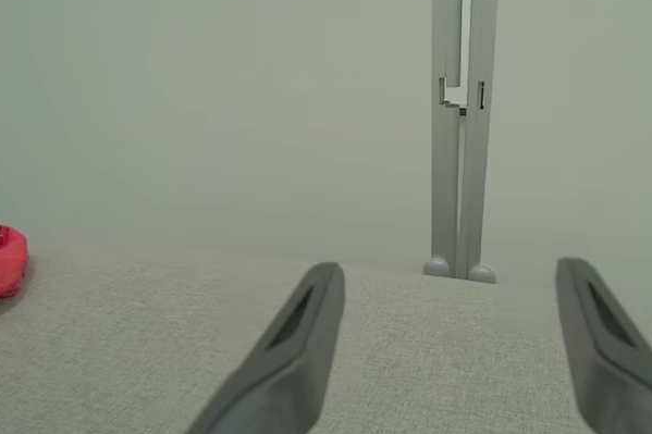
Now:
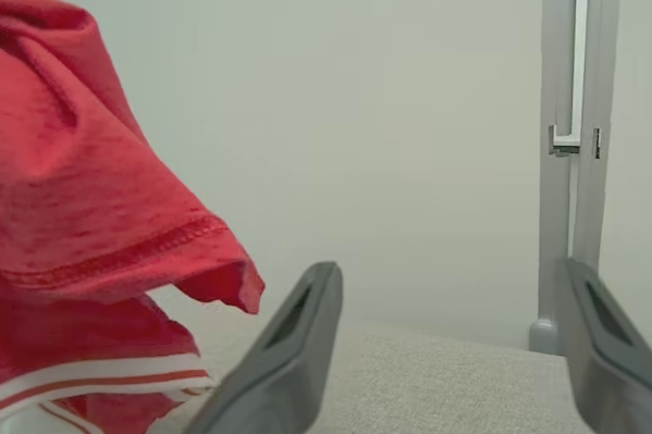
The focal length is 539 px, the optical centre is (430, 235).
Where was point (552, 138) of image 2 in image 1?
[442, 90]
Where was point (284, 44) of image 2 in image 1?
out of view
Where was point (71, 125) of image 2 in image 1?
moved
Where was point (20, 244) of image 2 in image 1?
moved
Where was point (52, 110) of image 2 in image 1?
moved
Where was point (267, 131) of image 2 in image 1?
[166, 76]
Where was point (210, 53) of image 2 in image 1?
out of view
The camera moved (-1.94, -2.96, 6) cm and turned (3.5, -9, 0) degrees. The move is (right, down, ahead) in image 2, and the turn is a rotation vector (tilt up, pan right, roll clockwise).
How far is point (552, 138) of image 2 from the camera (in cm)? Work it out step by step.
In image 1: (442, 90)
Lens distortion: small
With the camera's turn undone = (442, 90) rotated by (-3.5, 9, 0) degrees = (527, 123)
Shift in x = 527 - 552 = -25 px
Pixels from centre = 527 - 430 = 97 px
Depth = (focal length * move right - pixels from centre * move ahead) / shift = (539 * (-1.94) - 97 * 6) / (-25) = (-1045.66 - 582) / (-25) = -1627.66 / (-25) = 65.1 cm
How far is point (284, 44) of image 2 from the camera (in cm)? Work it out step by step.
In image 1: out of view, so can't triangulate
Depth ~ 74.9 cm
